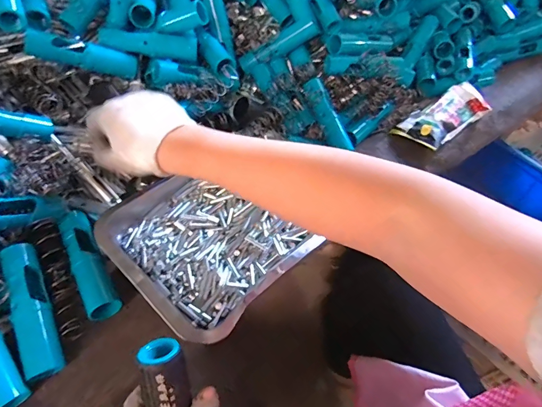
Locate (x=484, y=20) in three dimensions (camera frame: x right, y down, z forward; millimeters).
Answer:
(399, -343, 689)

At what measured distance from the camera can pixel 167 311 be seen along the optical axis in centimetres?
33.1

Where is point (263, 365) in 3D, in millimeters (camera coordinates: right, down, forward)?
(-20, 421, 956)

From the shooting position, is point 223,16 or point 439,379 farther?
point 223,16

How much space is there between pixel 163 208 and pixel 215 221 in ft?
0.20

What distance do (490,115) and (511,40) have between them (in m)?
0.21

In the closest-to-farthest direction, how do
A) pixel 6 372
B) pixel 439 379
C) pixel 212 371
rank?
pixel 6 372, pixel 439 379, pixel 212 371

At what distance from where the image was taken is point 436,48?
0.61 meters

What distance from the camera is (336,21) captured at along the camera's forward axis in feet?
1.78

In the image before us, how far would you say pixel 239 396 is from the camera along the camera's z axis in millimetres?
892

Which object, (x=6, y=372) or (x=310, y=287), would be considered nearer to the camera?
(x=6, y=372)

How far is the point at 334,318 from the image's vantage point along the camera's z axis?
30.37 inches

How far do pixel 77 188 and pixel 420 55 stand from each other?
567 mm

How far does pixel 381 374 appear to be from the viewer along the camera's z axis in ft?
1.66

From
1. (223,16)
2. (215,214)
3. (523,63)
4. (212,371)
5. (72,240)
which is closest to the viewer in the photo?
(72,240)

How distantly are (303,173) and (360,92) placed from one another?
11.80 inches

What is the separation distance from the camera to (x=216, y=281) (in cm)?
37.3

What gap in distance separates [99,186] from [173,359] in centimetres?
25.0

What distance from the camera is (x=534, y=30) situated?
71.5 centimetres

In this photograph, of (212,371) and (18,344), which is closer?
(18,344)

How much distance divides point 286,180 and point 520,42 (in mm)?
682

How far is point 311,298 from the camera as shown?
1.09 meters

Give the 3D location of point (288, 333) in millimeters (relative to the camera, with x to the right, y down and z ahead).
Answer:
(49, 370, 1046)
